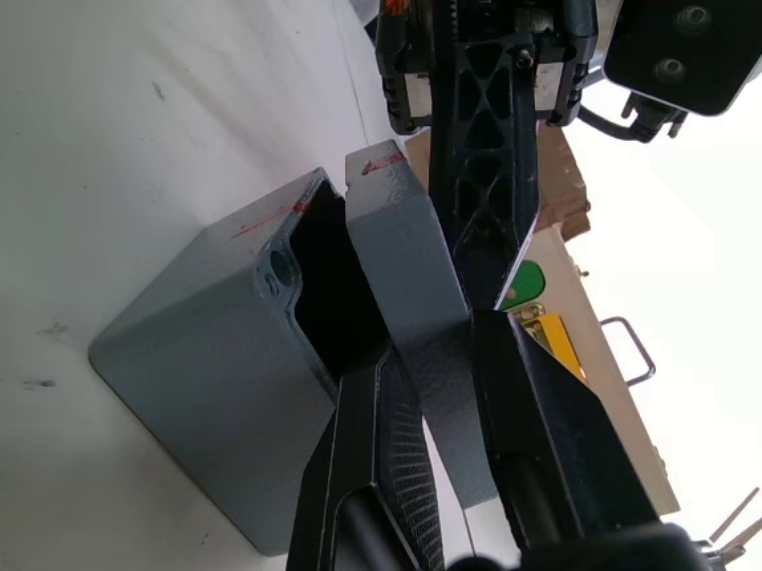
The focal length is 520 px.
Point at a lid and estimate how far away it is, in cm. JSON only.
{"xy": [408, 259], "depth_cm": 8.7}
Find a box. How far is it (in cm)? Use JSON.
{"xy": [215, 385], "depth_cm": 10.7}
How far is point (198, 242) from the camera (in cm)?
14.4
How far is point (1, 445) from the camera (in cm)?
8.3
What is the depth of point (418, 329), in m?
0.093
